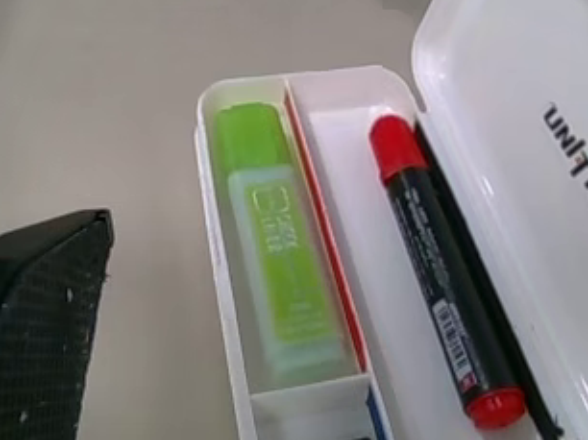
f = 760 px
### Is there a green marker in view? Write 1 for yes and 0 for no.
1

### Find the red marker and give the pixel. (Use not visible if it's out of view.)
(444, 275)

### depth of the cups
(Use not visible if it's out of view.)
not visible

